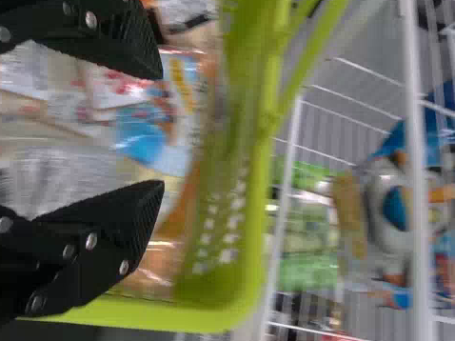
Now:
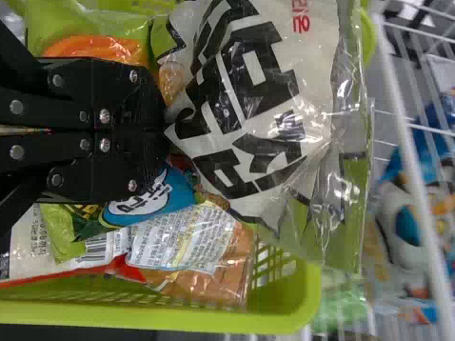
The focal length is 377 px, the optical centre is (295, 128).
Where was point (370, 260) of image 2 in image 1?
[349, 235]
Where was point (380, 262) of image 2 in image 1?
[359, 239]
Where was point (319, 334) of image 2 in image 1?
[283, 293]
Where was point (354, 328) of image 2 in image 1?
[320, 292]
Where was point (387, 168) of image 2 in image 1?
[387, 142]
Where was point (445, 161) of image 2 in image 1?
[451, 147]
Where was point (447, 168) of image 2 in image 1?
[453, 155]
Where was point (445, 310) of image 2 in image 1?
[423, 323]
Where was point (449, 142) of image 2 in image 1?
out of view
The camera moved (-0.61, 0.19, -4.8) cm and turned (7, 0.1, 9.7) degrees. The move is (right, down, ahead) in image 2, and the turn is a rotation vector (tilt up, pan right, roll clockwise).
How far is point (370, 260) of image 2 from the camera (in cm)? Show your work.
Same point in image 1: (349, 235)
Lens distortion: small
With the camera's turn undone = (349, 235) rotated by (-7, -0.1, -9.7) degrees = (373, 275)
Parallax in y = 275 - 260 = 15 px
Pixels from centre = 275 - 128 = 147 px
Depth = (focal length · move down - pixels from centre · move ahead) / parallax = (377 · 0.19 - 147 · (-4.8)) / 15 = (71.63 - (-705.6)) / 15 = 777.23 / 15 = 51.8 cm
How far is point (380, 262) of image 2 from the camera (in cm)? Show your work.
Same point in image 1: (359, 239)
Lens distortion: small
With the camera's turn undone = (359, 239) rotated by (-7, -0.1, -9.7) degrees = (384, 278)
Parallax in y = 278 - 262 = 16 px
Pixels from centre = 278 - 128 = 150 px
Depth = (focal length · move down - pixels from centre · move ahead) / parallax = (377 · 0.19 - 150 · (-4.8)) / 16 = (71.63 - (-720)) / 16 = 791.63 / 16 = 49.5 cm
